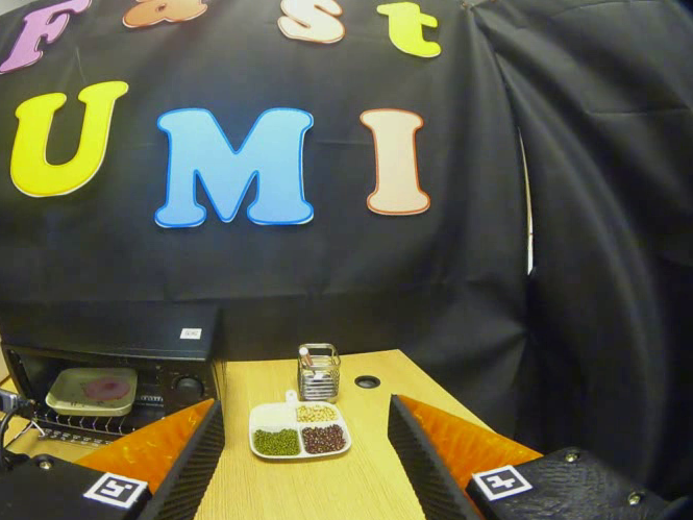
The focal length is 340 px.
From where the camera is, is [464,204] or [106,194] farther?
[464,204]

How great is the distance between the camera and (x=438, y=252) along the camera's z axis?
2.683 feet

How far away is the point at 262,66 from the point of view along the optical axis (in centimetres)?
62.9

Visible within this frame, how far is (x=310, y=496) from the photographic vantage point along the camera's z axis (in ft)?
1.037

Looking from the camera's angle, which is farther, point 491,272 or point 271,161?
point 491,272

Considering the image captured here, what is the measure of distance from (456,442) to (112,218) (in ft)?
2.404

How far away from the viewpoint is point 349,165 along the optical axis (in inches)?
28.19

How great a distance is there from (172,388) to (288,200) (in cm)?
47.3

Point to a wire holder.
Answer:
[317,370]

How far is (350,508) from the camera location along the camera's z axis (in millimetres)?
298

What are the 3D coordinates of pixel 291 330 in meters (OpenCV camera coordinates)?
(-0.120, 0.179, 0.720)

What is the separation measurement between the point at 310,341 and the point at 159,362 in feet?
1.397

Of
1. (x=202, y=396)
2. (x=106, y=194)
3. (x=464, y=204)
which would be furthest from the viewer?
(x=464, y=204)

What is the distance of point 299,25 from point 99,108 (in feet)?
1.782

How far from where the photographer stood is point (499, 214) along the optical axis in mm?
848

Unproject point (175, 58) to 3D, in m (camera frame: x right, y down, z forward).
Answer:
(-0.370, -0.535, 0.562)

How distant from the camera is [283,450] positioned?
396 mm

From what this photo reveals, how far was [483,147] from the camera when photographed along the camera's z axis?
82.0 centimetres

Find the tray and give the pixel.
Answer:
[93,391]
